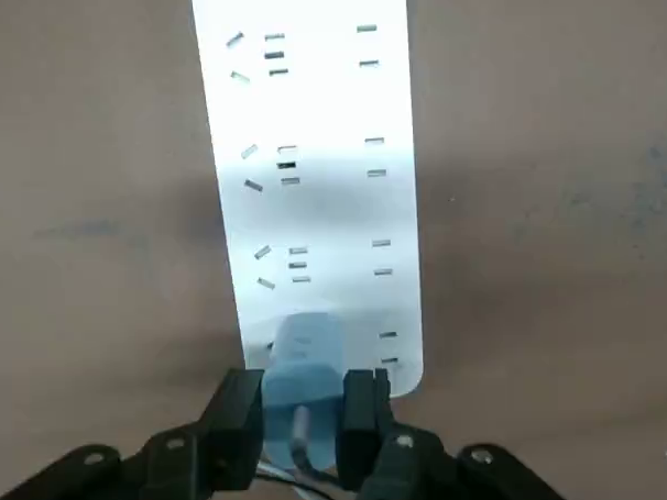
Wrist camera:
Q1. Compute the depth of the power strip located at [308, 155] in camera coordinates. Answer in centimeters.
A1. ~17.2 centimeters

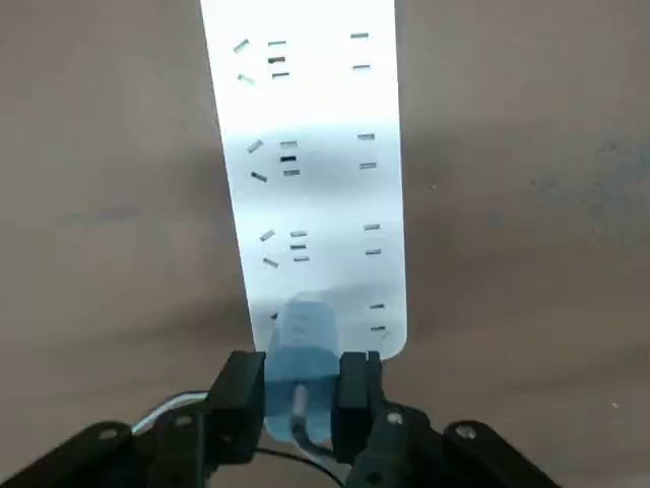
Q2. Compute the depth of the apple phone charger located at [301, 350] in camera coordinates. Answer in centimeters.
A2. ~13.5 centimeters

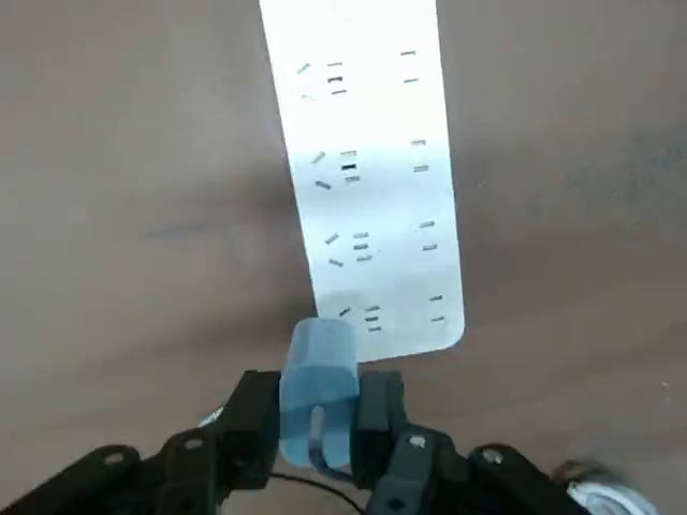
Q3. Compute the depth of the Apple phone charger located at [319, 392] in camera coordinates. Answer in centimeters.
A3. ~13.1 centimeters

